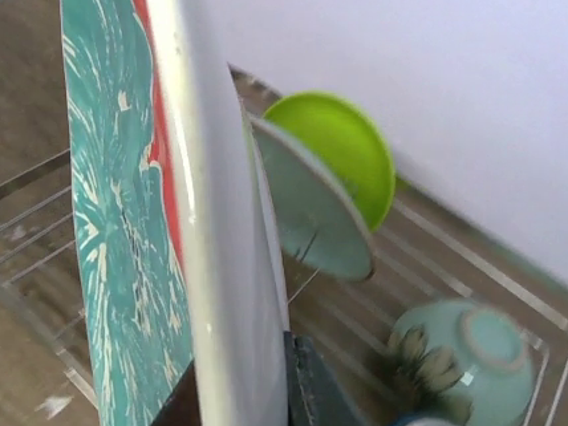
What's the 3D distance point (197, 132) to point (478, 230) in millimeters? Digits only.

603

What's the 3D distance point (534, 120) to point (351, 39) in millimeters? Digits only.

210

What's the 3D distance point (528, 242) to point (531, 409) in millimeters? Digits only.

191

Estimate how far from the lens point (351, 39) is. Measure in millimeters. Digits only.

584

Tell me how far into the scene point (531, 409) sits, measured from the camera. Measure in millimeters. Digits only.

481

